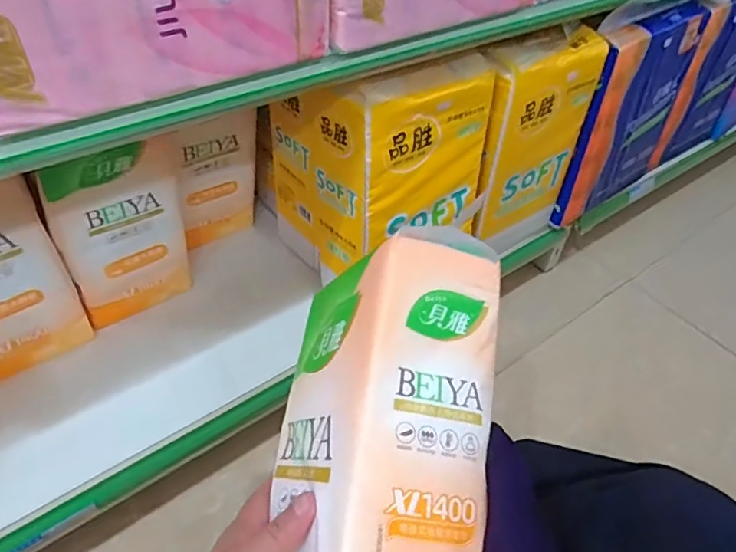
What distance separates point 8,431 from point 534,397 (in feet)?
2.471

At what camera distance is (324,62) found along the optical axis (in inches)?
21.95

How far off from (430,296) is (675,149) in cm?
121.3

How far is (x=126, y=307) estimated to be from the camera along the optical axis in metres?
0.811

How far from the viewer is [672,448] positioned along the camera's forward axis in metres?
0.908

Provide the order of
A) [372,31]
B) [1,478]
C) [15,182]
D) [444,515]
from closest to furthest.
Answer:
[444,515] < [372,31] < [15,182] < [1,478]

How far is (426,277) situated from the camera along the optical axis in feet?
1.144

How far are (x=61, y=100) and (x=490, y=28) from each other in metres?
0.516

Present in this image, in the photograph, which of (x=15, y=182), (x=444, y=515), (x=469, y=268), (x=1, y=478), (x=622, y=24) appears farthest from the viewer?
(x=622, y=24)

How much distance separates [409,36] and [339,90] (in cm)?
10.7

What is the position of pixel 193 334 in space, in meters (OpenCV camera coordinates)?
(-0.268, 0.090, 0.837)

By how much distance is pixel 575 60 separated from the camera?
799mm

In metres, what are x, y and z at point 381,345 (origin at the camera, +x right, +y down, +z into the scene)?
(0.008, 0.041, 0.322)

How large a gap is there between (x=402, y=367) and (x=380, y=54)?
384 mm

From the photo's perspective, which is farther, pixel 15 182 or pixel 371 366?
pixel 15 182

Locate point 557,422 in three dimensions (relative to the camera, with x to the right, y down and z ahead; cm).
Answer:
(30.4, 23.6, 87.5)

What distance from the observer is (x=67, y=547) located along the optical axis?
729 mm

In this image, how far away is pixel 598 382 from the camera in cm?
91.8

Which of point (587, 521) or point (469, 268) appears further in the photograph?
point (587, 521)

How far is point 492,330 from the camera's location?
13.92 inches

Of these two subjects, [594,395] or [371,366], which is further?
[594,395]

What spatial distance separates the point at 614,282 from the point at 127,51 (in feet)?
3.687

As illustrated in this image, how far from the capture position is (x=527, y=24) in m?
0.759
